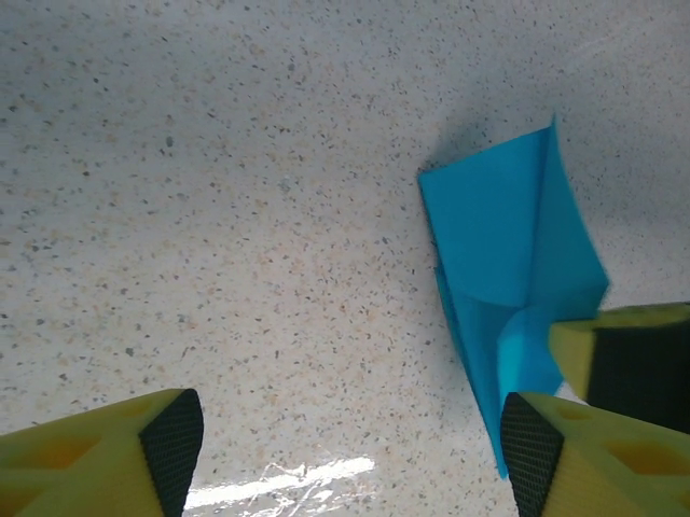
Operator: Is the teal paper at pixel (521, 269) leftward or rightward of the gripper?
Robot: Right
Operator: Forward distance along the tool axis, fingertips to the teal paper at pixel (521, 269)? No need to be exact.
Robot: 7 inches
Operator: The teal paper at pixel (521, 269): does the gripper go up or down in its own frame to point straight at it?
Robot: Down
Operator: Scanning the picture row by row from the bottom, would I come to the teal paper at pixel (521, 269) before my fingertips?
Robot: No
